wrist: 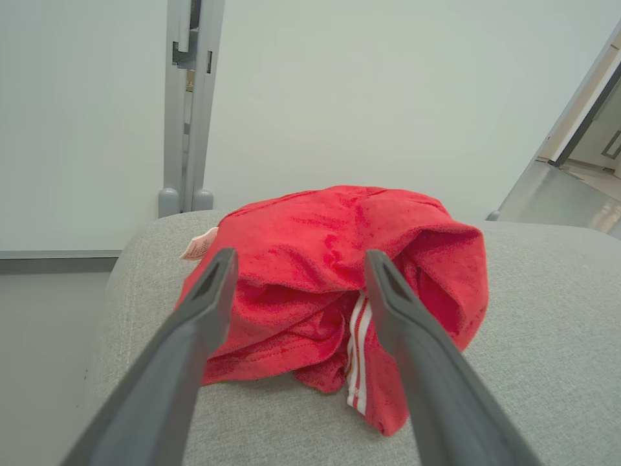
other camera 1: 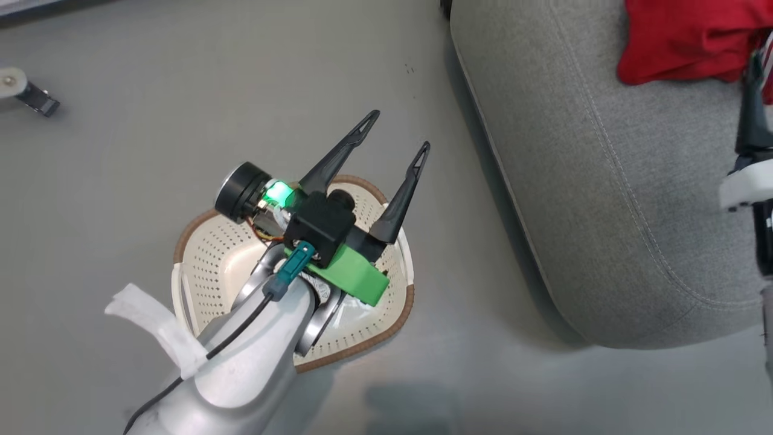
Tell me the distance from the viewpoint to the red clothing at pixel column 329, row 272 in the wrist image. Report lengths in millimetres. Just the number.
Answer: 184
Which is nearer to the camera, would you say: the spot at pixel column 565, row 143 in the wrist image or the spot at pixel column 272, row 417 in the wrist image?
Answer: spot at pixel column 272, row 417 in the wrist image
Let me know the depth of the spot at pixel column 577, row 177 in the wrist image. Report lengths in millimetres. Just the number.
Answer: 3382
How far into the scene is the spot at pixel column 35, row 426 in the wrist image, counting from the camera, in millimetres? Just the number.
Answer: 424
